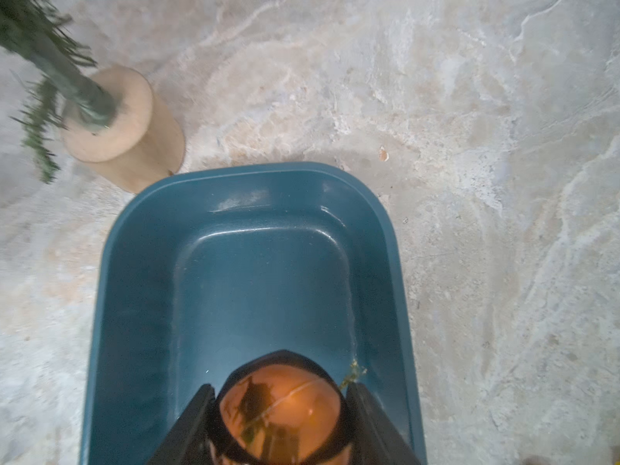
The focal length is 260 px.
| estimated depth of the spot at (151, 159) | 7.6 inches |
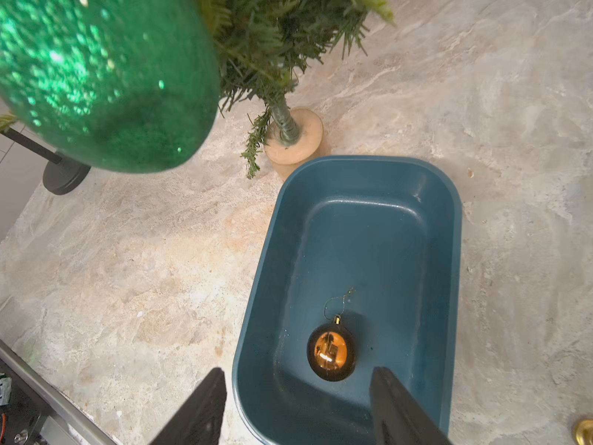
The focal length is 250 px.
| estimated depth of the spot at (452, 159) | 11.2 inches |
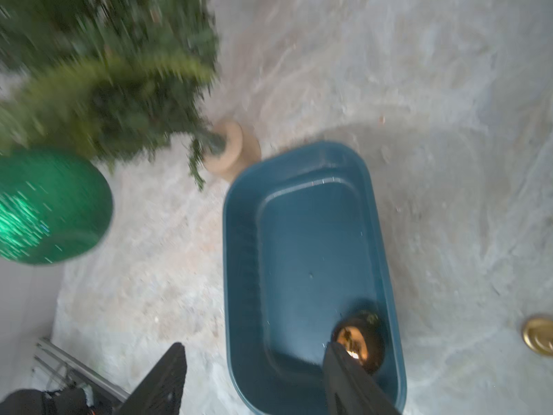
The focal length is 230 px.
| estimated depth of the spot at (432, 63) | 11.0 inches |
